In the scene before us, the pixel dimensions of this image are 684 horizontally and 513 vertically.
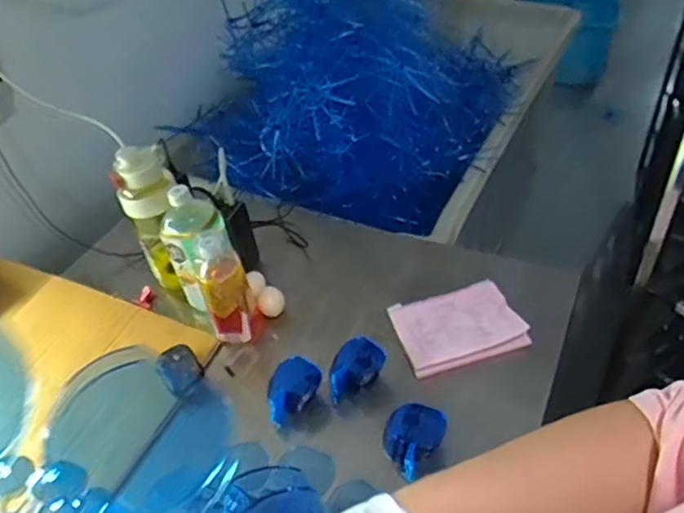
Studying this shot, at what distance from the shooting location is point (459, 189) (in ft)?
4.455

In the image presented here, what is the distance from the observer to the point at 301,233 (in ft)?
3.548

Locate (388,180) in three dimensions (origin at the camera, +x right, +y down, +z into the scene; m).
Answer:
(0.103, -0.168, 1.313)

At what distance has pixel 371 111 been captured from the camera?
124.4cm

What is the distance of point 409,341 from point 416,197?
529mm

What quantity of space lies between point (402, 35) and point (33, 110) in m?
0.742

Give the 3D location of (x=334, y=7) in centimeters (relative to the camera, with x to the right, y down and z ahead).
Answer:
(-1.6, -51.2, 123.2)

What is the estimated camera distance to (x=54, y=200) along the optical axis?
1242mm

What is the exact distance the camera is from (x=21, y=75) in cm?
143.6

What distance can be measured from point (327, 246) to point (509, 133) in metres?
0.606

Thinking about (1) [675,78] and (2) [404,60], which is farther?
(1) [675,78]

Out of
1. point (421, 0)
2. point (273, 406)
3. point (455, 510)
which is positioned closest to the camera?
point (455, 510)

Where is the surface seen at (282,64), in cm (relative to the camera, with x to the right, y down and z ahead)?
(-12.2, -39.5, 122.9)

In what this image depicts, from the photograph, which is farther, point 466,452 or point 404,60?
point 404,60

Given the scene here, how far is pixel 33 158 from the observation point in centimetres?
118.5

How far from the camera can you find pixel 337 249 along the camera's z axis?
104.8cm

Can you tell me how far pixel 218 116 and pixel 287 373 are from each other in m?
0.936

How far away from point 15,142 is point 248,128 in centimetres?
46.9

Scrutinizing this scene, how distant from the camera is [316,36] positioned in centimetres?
120.7

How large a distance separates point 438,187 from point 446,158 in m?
0.067

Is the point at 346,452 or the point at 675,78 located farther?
the point at 675,78

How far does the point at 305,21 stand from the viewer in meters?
1.267

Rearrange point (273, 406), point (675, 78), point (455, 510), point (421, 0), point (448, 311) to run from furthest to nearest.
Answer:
1. point (675, 78)
2. point (421, 0)
3. point (448, 311)
4. point (273, 406)
5. point (455, 510)
